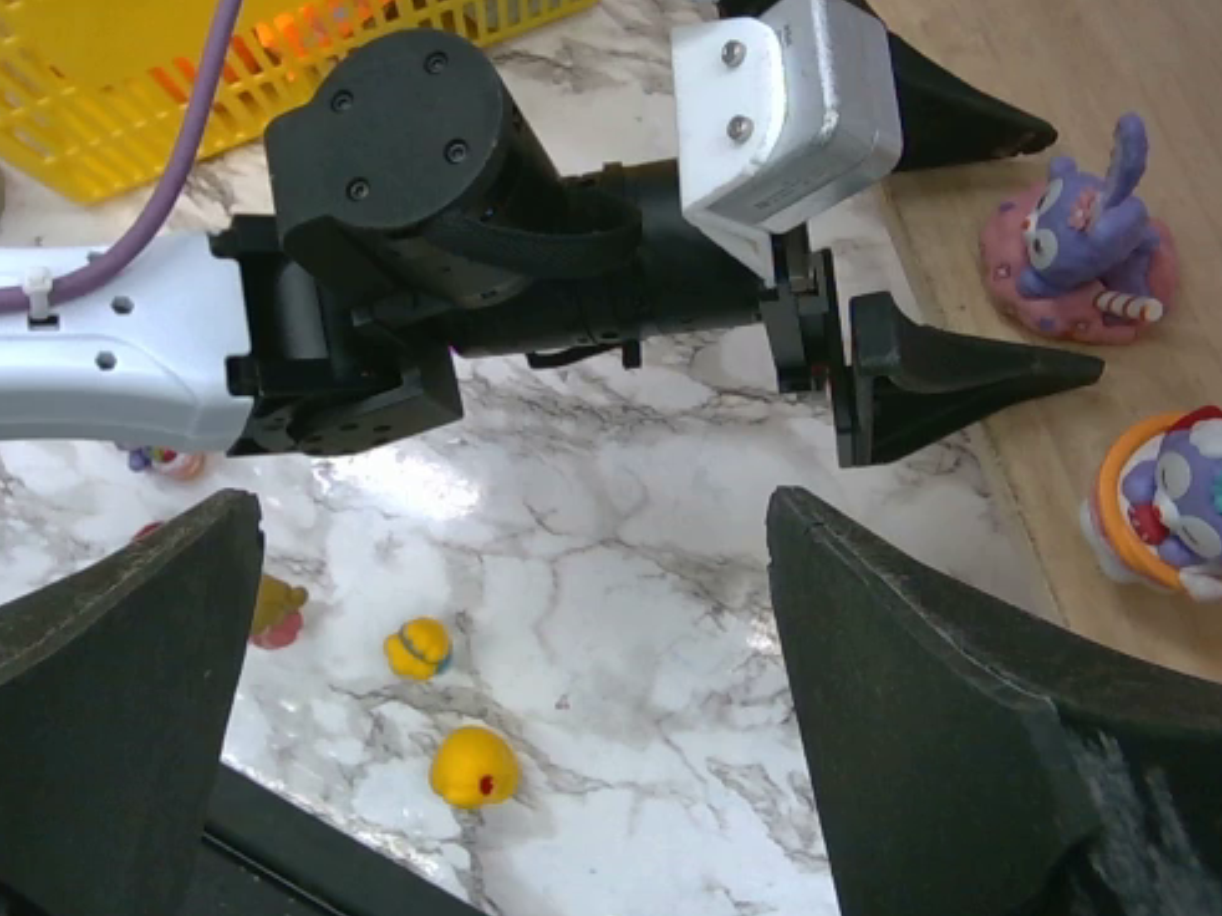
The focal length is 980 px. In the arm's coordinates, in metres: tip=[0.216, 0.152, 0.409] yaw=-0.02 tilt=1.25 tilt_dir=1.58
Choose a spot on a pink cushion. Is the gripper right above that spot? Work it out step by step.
Pink cushion: pixel (1009, 270)
Spot straight below the gripper: (613, 691)
Error right in the picture ≈ 0.145 m
Error up in the picture ≈ 0.115 m
Picture right, in the arm's axes = (cos(yaw), sin(yaw)) = (cos(-0.02), sin(-0.02)) = (1.000, -0.020)
Picture up, in the arm's axes = (-sin(yaw), cos(yaw)) = (0.020, 1.000)
Move = error right · picture right + error up · picture up = 0.145 · (1.000, -0.020) + 0.115 · (0.020, 1.000) = (0.147, 0.112) m
New position = tip + move = (0.216, 0.152) + (0.147, 0.112) = (0.363, 0.264) m
Distance to move = √(0.147² + 0.112²) = 0.185 m
Lined up (within 0.02 m)? 0.185 ≥ 0.02, so no
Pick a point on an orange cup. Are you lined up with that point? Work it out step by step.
Orange cup: pixel (1215, 501)
Spot straight below the gripper: (613, 691)
Error right in the picture ≈ 0.165 m
Error up in the picture ≈ 0.023 m
Picture right, in the arm's axes = (cos(yaw), sin(yaw)) = (cos(-0.02), sin(-0.02)) = (1.000, -0.020)
Picture up, in the arm's axes = (-sin(yaw), cos(yaw)) = (0.020, 1.000)
Move = error right · picture right + error up · picture up = 0.165 · (1.000, -0.020) + 0.023 · (0.020, 1.000) = (0.165, 0.020) m
New position = tip + move = (0.216, 0.152) + (0.165, 0.020) = (0.381, 0.172) m
Distance to move = √(0.165² + 0.020²) = 0.166 m
Lined up (within 0.02 m)? 0.166 ≥ 0.02, so no
